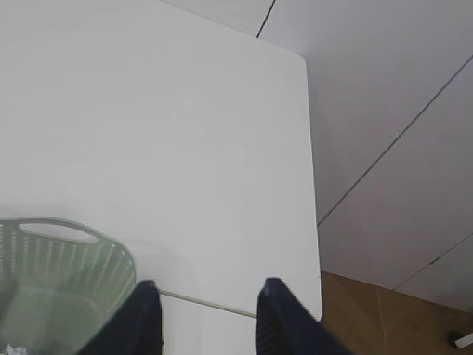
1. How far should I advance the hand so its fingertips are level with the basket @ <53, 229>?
approx. 26.9 centimeters
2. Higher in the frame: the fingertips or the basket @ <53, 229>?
the basket @ <53, 229>
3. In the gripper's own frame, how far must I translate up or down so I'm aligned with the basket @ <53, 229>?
down 12.5 centimeters
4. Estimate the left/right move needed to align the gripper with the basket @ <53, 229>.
left 13.5 centimeters
